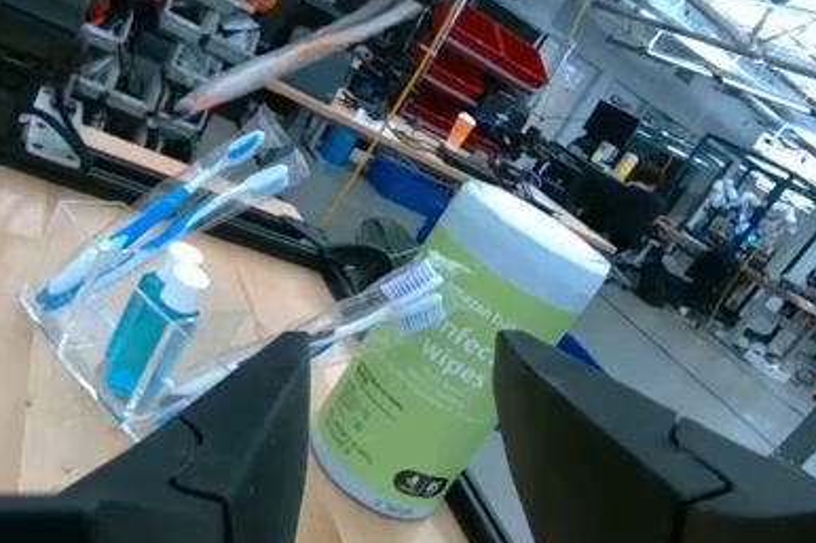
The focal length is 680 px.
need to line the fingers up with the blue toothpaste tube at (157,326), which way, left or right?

left

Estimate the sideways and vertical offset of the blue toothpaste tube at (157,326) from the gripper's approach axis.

left 11.5 cm, down 13.1 cm

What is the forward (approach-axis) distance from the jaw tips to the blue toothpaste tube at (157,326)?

25.8 cm

